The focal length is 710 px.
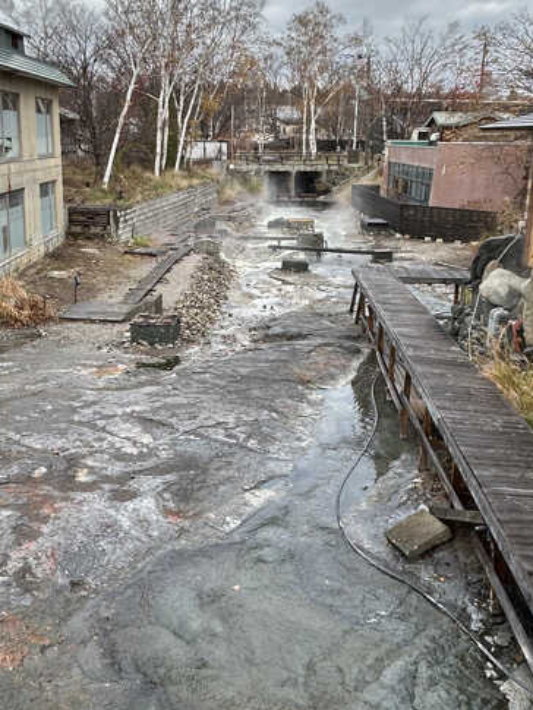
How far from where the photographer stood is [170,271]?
693 inches

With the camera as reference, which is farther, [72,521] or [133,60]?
[133,60]

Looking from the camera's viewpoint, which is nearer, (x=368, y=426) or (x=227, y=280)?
(x=368, y=426)

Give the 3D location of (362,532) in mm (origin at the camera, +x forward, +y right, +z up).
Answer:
(6365, 823, -1533)

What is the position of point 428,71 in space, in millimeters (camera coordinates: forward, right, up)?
(59508, 13446, 23968)

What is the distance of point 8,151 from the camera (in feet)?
51.8

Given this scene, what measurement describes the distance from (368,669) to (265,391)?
5624mm

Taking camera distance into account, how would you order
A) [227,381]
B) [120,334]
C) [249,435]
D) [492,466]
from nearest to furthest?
[492,466] < [249,435] < [227,381] < [120,334]

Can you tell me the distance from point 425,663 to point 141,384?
615 centimetres

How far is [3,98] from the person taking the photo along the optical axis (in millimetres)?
15404

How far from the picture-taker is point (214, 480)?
7071 millimetres

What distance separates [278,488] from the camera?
7068 mm

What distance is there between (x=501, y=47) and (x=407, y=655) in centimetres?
2466

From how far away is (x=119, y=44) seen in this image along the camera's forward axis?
31.3 m

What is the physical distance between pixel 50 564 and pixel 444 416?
3909 millimetres

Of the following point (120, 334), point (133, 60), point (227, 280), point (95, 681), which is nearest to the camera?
point (95, 681)

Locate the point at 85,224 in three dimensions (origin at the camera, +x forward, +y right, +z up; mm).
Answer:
(21903, -5731, 4153)

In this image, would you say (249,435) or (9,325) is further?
(9,325)

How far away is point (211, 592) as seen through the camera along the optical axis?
5.29m

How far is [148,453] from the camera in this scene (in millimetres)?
7602

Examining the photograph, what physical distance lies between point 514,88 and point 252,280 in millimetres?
12983

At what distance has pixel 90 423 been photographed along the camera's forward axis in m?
8.32

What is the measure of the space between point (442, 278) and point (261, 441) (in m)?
8.02
